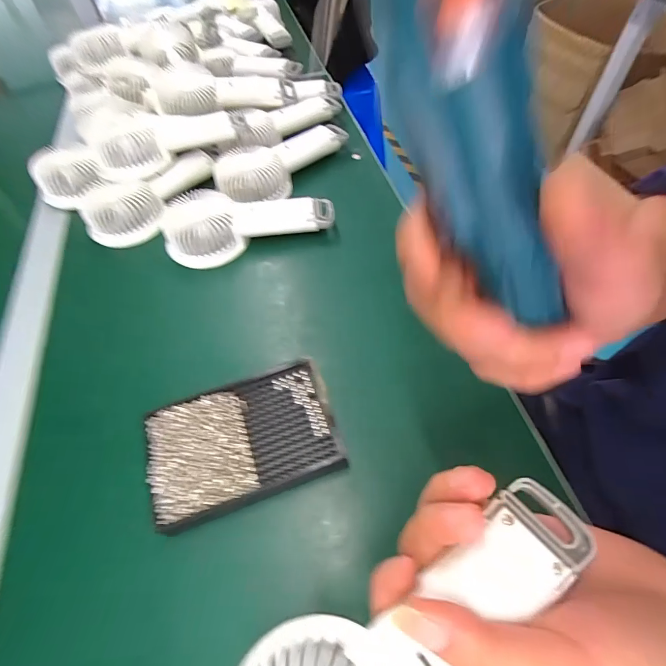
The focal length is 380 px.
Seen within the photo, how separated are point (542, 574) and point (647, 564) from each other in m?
0.059

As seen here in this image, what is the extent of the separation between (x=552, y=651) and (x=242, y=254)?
1.287ft

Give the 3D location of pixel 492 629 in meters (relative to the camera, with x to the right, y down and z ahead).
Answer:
(0.056, 0.104, 0.133)

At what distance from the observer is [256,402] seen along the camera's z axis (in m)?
0.305

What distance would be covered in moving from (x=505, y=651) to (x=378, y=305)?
27.5 centimetres

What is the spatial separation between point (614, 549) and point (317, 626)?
0.467 feet

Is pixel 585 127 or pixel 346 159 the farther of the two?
pixel 585 127

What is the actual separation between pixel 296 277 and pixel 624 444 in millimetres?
319

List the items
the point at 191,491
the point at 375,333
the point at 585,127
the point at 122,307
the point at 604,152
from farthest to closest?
the point at 585,127, the point at 604,152, the point at 122,307, the point at 375,333, the point at 191,491

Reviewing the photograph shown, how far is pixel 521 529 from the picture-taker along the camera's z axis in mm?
159

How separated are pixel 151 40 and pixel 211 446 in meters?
0.592

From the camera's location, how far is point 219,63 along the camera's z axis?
23.17 inches

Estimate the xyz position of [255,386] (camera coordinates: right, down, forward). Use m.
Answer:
(-0.064, 0.044, 0.311)

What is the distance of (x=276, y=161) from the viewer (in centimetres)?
45.1

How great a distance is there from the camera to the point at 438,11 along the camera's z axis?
98mm

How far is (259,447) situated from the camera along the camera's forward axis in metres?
0.285

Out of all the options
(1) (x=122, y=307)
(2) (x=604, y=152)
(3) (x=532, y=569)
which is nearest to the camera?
(3) (x=532, y=569)

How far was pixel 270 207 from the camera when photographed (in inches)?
16.02

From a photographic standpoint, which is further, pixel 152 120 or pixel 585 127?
pixel 585 127

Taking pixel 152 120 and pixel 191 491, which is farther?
pixel 152 120

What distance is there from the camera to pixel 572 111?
129.7cm

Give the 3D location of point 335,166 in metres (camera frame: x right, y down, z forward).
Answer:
(0.003, -0.215, 0.489)

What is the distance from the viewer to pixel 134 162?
42.6cm
